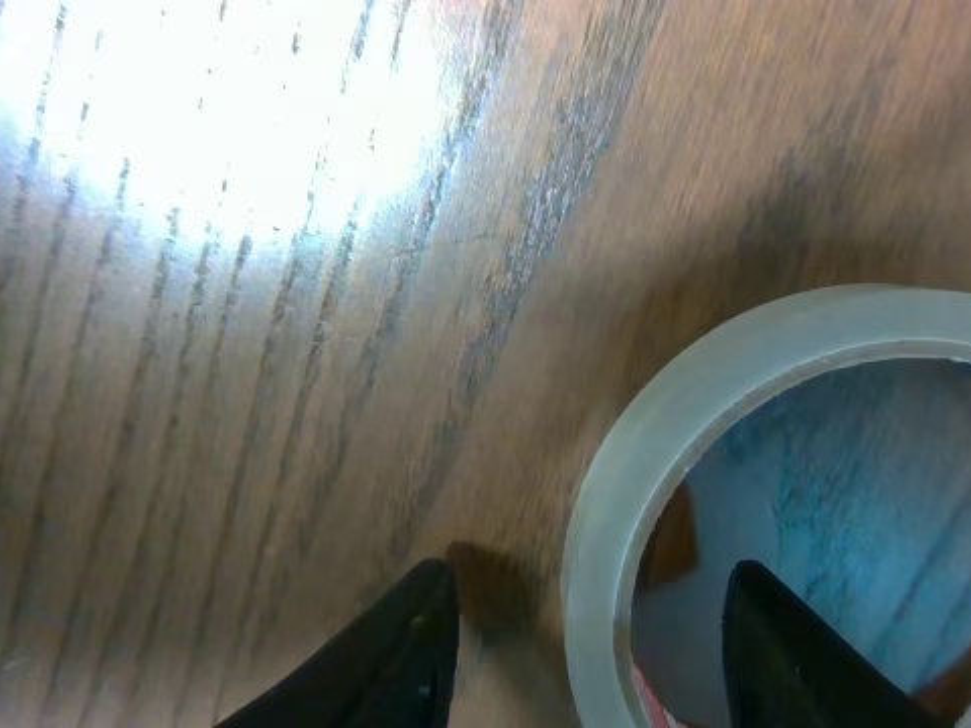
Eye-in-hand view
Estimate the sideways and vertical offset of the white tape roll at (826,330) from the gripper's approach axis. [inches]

You'd move 1.3in to the right and 1.5in up.

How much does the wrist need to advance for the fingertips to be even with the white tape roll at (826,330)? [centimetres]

Roughly 1.0cm ahead of the tips.

